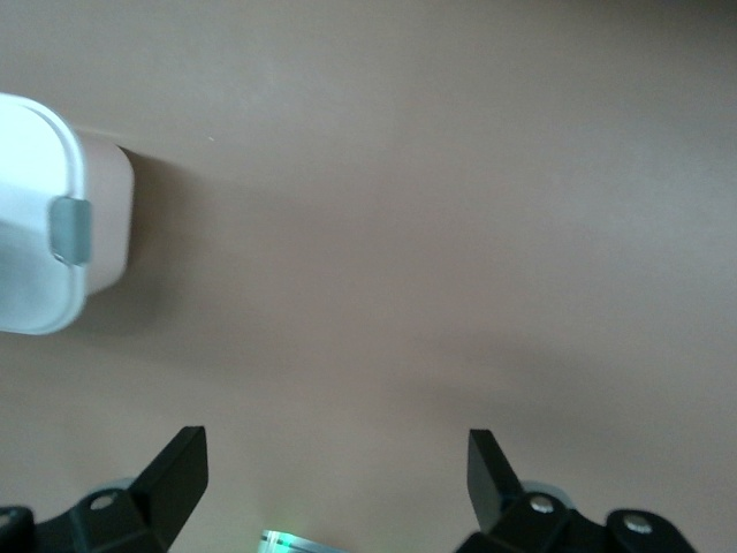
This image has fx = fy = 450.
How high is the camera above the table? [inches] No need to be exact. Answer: 23 inches
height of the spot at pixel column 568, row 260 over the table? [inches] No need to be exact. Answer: 0 inches
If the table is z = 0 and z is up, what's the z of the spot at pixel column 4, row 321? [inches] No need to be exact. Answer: 6 inches
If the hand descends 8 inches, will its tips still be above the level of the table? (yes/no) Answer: Yes
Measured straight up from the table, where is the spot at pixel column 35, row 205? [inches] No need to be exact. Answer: 6 inches
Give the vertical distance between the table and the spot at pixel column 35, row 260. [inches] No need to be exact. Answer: 6 inches
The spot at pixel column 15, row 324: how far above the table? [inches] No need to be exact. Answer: 6 inches
